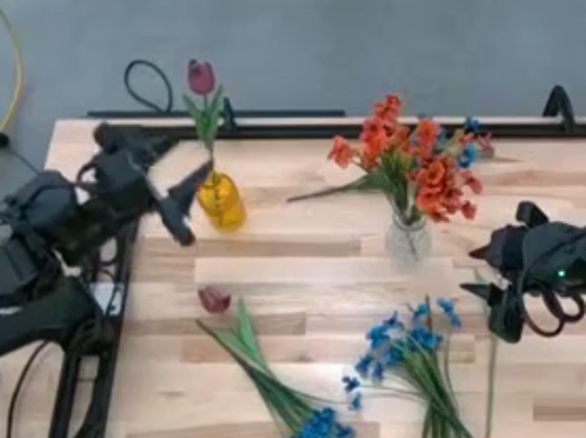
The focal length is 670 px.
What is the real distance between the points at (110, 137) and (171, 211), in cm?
12.7
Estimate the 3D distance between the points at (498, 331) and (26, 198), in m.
0.56
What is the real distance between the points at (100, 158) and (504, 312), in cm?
51.3
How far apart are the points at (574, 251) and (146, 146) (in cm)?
53.6
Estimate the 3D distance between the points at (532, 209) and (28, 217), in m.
0.60
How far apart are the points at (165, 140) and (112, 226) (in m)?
0.13
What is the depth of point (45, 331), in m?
0.90
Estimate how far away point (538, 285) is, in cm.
82.8
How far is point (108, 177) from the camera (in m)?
0.77
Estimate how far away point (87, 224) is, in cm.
80.8
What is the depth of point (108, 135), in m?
0.84
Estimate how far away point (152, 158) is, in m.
0.88
